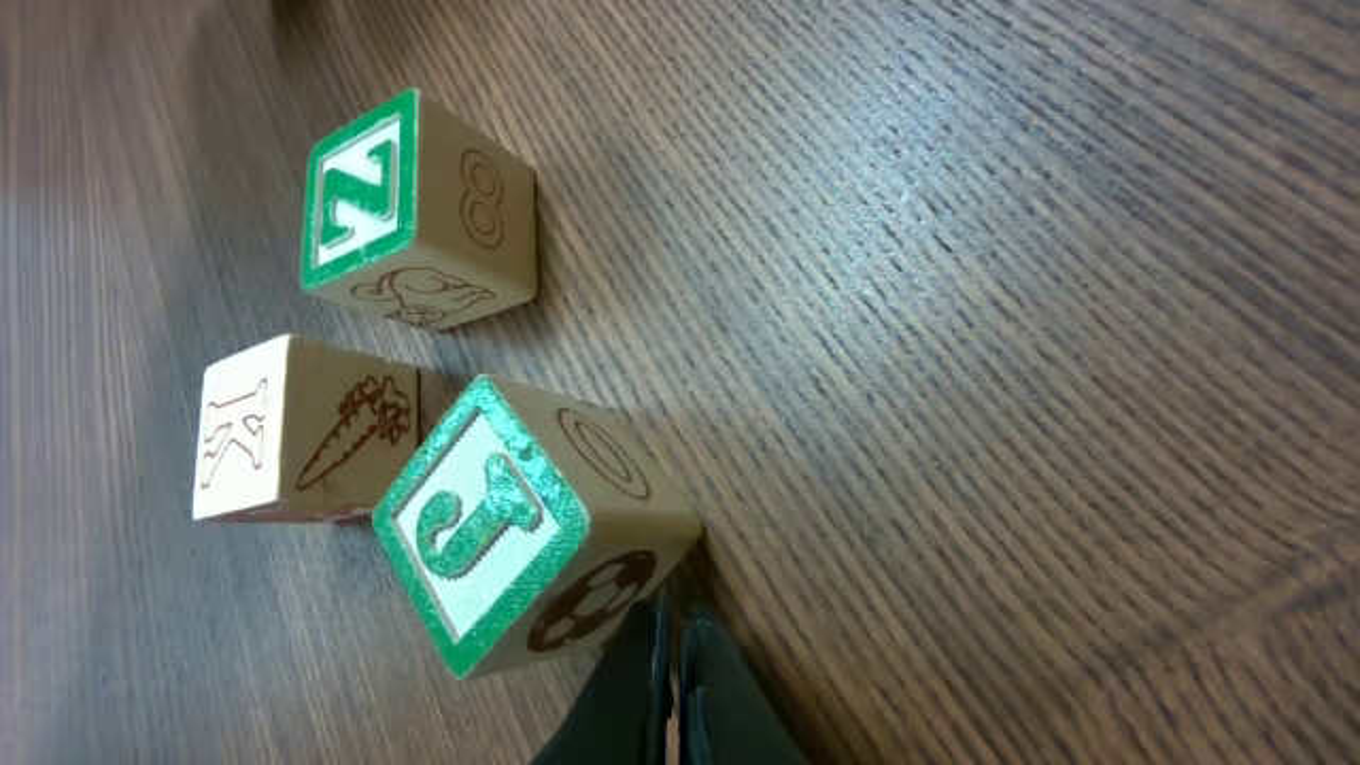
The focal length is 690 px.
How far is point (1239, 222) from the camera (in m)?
0.08
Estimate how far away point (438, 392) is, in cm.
14.3
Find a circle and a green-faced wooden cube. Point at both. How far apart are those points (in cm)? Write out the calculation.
Circle: pixel (598, 447), depth ≈ 9.9 cm
Green-faced wooden cube: pixel (417, 215), depth ≈ 11.0 cm
Offset across the image ≈ 4.7 cm
Depth offset = 11.0 − 9.9 = 1.1 cm
Straight-line distance = √(offset across the image² + depth offset²) = √(4.7² + 1.1²) = 4.8 cm
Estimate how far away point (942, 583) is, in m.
0.09
